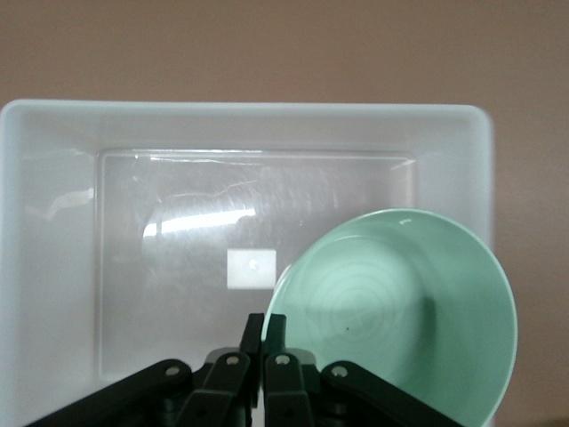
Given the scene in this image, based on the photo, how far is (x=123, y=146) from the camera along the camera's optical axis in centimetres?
30.9

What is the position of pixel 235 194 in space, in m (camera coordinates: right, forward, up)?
(-0.048, 0.321, 0.021)

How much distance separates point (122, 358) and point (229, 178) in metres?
0.194

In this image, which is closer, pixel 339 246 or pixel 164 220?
pixel 339 246

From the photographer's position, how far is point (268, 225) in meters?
0.321

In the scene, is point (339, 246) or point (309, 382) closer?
point (309, 382)

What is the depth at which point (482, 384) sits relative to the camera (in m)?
0.159

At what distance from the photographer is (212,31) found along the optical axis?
0.324 m

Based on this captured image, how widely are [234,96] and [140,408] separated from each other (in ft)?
0.926

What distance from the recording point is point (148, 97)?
322 millimetres

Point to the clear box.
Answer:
(54, 267)

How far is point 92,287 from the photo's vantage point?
1.036 feet

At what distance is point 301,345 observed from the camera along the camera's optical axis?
0.638ft

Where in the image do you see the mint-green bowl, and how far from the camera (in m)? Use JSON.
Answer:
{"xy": [400, 312], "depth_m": 0.196}

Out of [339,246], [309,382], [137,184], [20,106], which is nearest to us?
[309,382]

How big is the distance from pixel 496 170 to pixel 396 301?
0.213 m

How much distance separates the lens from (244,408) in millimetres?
108

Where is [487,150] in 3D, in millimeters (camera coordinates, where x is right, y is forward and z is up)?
(133, 226, 44)

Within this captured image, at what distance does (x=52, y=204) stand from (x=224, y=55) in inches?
7.76
